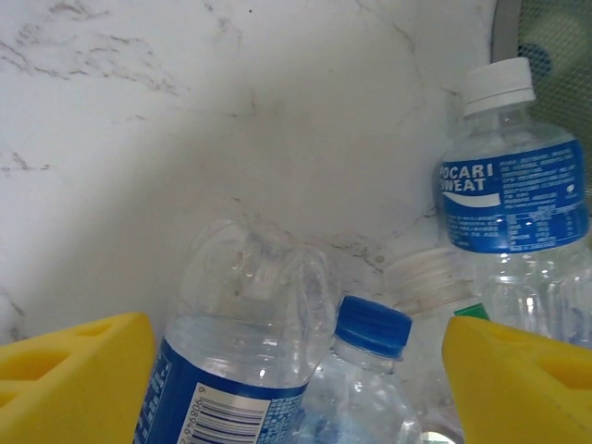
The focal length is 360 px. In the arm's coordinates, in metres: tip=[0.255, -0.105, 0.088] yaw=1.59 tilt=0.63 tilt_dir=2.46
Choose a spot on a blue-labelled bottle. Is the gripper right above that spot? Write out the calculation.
Blue-labelled bottle: at (240, 351)
Going straight down, the gripper lands at: (229, 278)
Offset right in the image ≈ -0.006 m, ignoring height (the point only appears right of the landing spot because of the viewpoint)
Offset up in the image ≈ -0.018 m
Image right, in the arm's axes = (cos(yaw), sin(yaw)) = (cos(1.59), sin(1.59)) = (-0.019, 1.000)
Image up, in the arm's axes = (-sin(yaw), cos(yaw)) = (-1.000, -0.019)
Move = offset right × image right + offset up × image up = -0.006 × (-0.019, 1.000) + (-0.018) × (-1.000, -0.019) = (0.018, -0.006) m
Goal = tip + move = (0.255, -0.105) + (0.018, -0.006) = (0.273, -0.111) m
Length of the move = √(0.018² + (-0.006)²) = 0.019 m
Lined up (within 0.02 m)? 0.019 < 0.02, so yes
